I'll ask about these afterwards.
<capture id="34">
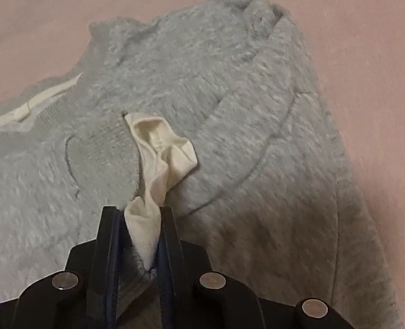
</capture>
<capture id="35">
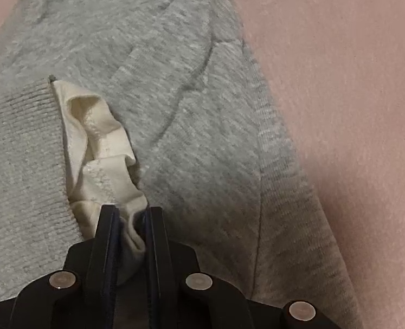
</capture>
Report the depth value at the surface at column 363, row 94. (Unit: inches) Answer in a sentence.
The surface at column 363, row 94 has a depth from the camera of 5 in.
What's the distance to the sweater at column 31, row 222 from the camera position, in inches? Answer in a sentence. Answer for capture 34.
The z-distance from the camera to the sweater at column 31, row 222 is 7 in.
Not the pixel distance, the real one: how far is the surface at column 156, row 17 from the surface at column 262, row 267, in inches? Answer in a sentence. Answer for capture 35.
The vector from the surface at column 156, row 17 to the surface at column 262, row 267 has a length of 5 in.
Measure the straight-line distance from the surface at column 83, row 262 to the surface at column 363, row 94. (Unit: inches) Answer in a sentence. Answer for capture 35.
The 3D distance between the surface at column 83, row 262 and the surface at column 363, row 94 comes to 5 in.
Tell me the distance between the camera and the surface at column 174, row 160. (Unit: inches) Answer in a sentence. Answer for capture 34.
In camera coordinates, the surface at column 174, row 160 has a depth of 6 in.
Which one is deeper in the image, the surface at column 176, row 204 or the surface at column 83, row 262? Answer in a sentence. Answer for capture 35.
Looking at the surface at column 83, row 262 and the surface at column 176, row 204, the one further back is the surface at column 176, row 204.
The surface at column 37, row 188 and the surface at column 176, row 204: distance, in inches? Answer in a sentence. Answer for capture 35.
Taking depth into account, the surface at column 37, row 188 and the surface at column 176, row 204 are 2 in apart.
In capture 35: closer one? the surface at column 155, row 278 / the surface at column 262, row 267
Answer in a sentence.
From the camera's viewpoint, the closer of the surface at column 155, row 278 and the surface at column 262, row 267 is the surface at column 155, row 278.
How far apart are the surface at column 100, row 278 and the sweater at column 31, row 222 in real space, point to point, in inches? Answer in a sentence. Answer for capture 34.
From the surface at column 100, row 278 to the sweater at column 31, row 222 it is 5 in.
